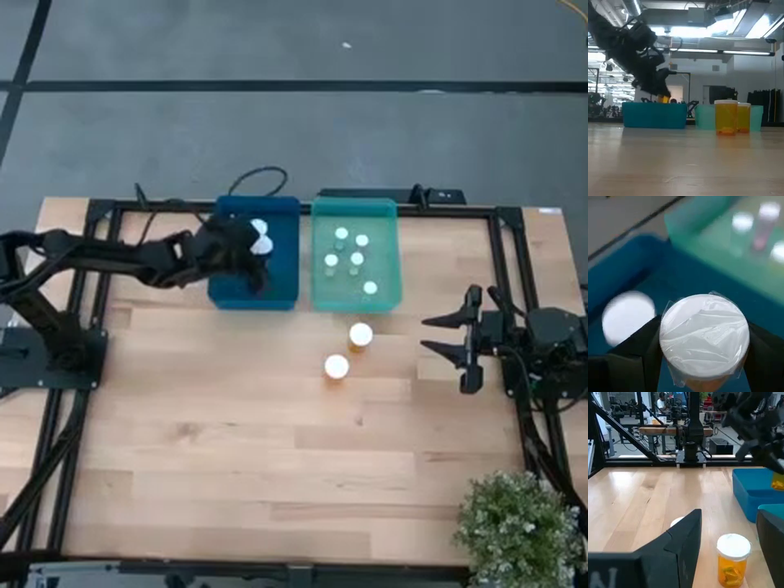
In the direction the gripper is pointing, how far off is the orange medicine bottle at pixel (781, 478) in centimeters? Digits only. 31.0
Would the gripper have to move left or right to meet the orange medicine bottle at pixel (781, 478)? right
